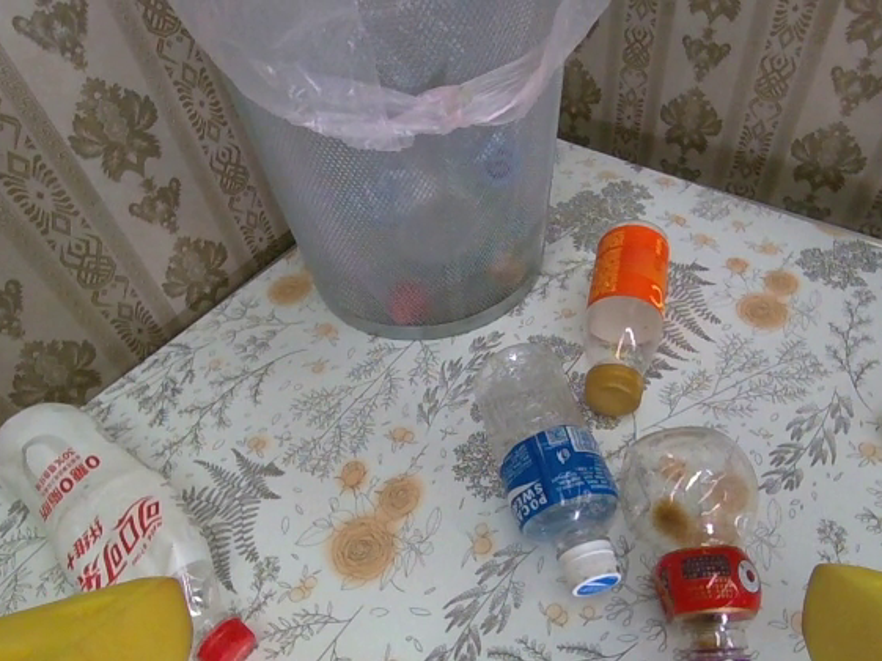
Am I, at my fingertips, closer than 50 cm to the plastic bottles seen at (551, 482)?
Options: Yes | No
Yes
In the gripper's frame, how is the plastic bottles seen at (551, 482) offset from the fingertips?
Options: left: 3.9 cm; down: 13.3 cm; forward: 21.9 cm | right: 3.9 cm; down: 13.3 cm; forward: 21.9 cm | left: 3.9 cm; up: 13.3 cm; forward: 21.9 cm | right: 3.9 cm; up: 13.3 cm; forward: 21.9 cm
right: 3.9 cm; down: 13.3 cm; forward: 21.9 cm
